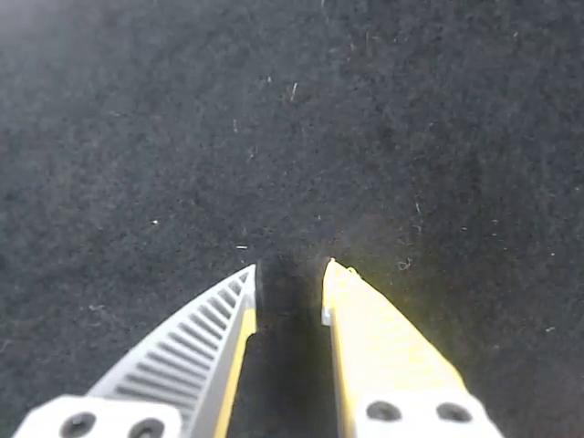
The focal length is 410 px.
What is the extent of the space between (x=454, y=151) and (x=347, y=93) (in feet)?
0.14

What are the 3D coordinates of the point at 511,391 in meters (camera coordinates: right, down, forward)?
(0.085, 0.066, 0.154)

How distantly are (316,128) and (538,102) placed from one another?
0.249 ft

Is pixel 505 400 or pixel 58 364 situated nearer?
pixel 58 364

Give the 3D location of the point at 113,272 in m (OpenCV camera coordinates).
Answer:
(-0.053, 0.018, 0.130)

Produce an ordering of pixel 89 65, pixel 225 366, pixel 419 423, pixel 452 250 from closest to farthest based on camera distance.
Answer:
pixel 419 423 → pixel 225 366 → pixel 89 65 → pixel 452 250

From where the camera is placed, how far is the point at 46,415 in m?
0.07

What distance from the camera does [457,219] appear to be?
0.14 m

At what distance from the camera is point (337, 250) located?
5.43 inches

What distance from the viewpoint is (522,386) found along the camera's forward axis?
0.507ft

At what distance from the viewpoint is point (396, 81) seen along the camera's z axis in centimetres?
13.2

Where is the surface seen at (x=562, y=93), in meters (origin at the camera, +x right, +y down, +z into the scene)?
(0.094, -0.040, 0.139)

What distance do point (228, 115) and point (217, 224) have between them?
3.4 centimetres

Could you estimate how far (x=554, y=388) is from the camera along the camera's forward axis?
6.16 inches

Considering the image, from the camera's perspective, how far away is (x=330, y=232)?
0.14m

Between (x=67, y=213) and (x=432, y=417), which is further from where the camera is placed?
(x=67, y=213)

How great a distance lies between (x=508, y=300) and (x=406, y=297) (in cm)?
3.8

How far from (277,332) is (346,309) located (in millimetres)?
39

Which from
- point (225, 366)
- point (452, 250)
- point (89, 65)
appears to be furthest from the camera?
point (452, 250)

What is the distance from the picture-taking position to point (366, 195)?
0.14 metres

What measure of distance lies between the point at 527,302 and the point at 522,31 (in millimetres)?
93

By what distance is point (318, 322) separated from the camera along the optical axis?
0.463 feet

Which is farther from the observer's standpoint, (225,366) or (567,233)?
(567,233)
